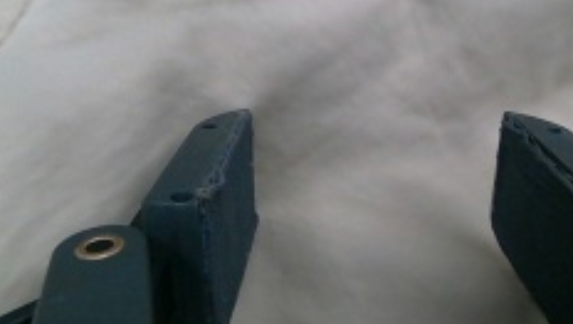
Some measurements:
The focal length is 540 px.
**Question:** Say the depth of the spot at pixel <62, 102>. Give it in mm.
**Answer:** 169 mm

**Question:** I need to know: is the spot at pixel <67, 295> over 30 mm from the camera? Return a boolean.
**Answer:** true

**Question:** Where along the depth axis is the spot at pixel <571, 97>, counting from the camera (mm)?
**Answer:** 154 mm

**Question:** camera distance: the spot at pixel <122, 285> less than the spot at pixel <208, 164>? Return a boolean.
**Answer:** true

**Question:** checking depth order, the spot at pixel <527, 166> or the spot at pixel <62, 275> nearer the camera?
**Answer:** the spot at pixel <62, 275>

**Question:** How far is the spot at pixel <67, 295> away from the spot at pixel <208, 164> (mm)?
**Answer:** 30 mm

